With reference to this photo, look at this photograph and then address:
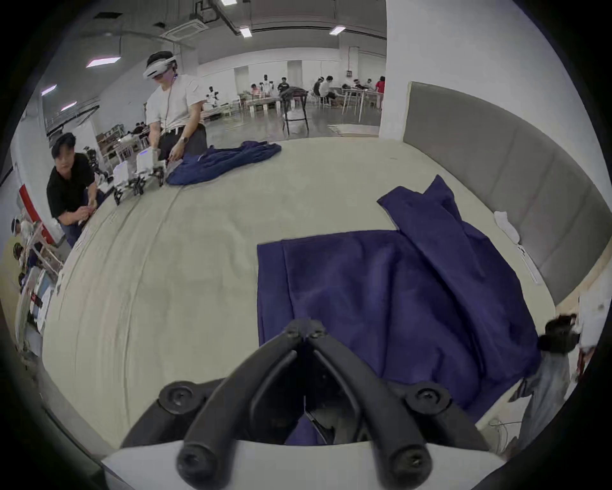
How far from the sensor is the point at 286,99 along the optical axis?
2101 mm

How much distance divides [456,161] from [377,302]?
754 millimetres

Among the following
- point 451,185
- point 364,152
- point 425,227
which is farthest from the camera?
point 364,152

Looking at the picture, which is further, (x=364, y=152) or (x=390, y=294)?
(x=364, y=152)

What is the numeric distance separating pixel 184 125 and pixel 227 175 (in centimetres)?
82.8

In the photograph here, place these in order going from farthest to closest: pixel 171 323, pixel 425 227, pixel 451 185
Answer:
1. pixel 451 185
2. pixel 425 227
3. pixel 171 323

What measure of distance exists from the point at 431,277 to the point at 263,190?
1.476 feet

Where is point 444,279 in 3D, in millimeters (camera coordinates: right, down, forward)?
(242, 59, 255)

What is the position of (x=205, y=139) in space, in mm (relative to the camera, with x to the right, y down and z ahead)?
(-678, -717, 962)

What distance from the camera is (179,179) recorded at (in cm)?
54.6

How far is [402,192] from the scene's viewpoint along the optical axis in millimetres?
418

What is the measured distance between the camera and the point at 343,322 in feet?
0.780

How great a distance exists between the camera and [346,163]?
0.587 metres

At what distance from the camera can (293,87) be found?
2.055 metres

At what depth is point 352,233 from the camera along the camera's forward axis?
1.165 ft

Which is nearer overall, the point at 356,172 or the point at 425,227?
the point at 425,227

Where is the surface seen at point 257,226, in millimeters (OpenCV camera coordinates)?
(-106, -43, 382)

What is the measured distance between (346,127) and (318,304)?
344.0cm

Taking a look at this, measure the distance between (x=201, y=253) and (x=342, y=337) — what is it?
30.7 cm

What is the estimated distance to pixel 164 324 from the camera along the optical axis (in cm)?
23.1

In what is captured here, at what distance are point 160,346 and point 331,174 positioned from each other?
59.4cm

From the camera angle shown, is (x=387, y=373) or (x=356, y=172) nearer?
(x=387, y=373)

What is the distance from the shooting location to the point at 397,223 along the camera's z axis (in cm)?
36.9
